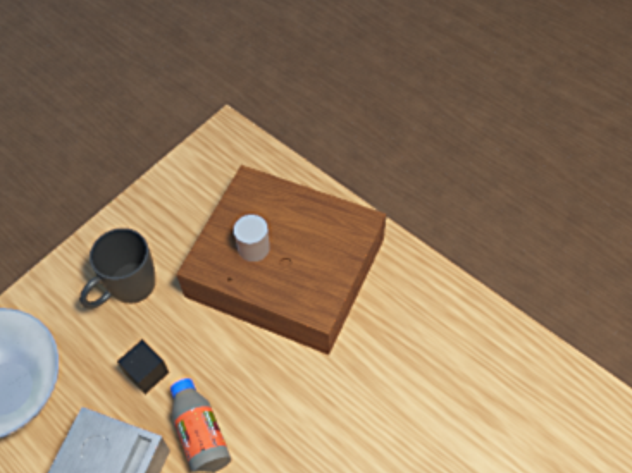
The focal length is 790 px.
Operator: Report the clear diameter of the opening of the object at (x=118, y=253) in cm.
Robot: ~7.2 cm
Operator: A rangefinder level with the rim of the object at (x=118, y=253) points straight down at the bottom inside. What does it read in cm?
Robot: ~7.9 cm
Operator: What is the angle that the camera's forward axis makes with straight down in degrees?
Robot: ~32°
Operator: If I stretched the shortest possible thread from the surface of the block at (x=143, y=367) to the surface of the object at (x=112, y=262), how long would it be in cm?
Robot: ~7.1 cm
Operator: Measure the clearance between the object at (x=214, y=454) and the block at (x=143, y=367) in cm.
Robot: ~2.8 cm
